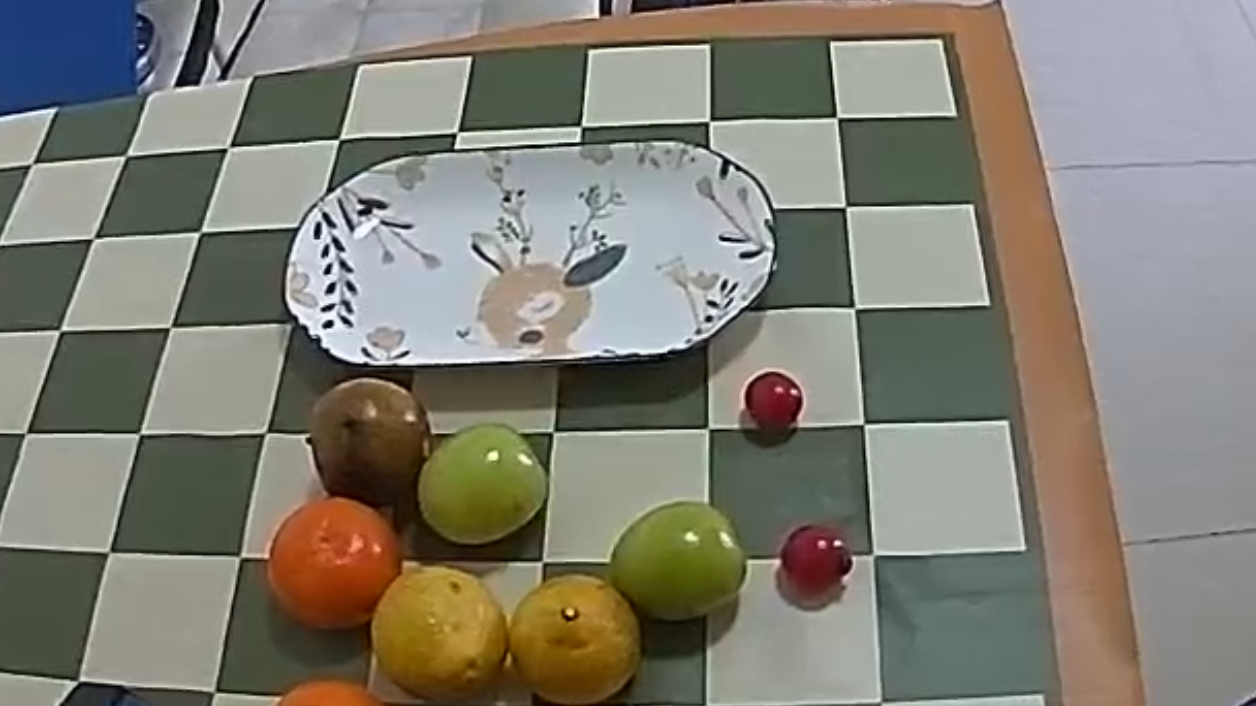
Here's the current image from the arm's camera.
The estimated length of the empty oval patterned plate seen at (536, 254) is 28.0 cm.
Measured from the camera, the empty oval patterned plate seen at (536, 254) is 71.6 cm away.
